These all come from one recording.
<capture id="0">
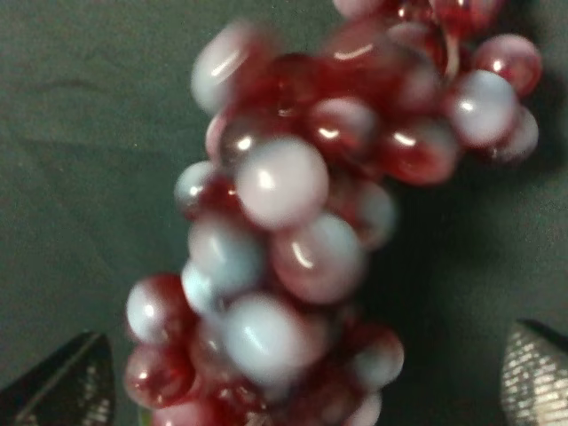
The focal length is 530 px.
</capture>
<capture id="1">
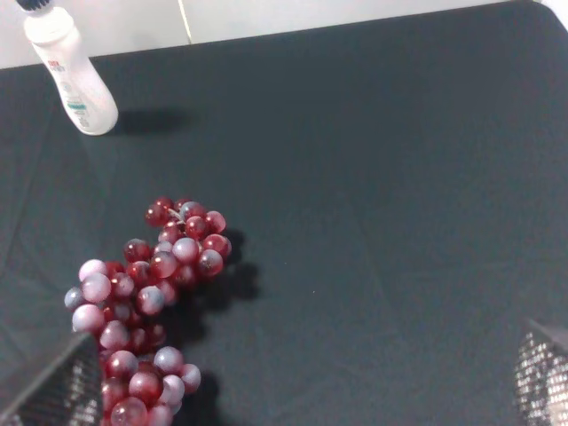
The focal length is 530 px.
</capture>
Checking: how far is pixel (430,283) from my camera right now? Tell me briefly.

It's 42.8cm away.

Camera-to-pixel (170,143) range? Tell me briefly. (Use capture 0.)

22.3cm or so.

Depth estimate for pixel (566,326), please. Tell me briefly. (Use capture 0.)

I'd say 20.4cm.

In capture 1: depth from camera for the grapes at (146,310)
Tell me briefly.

37.6cm or so.

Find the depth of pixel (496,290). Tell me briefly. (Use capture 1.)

Somewhere near 41.9cm.

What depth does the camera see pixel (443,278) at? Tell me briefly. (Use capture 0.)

20.8cm from the camera.

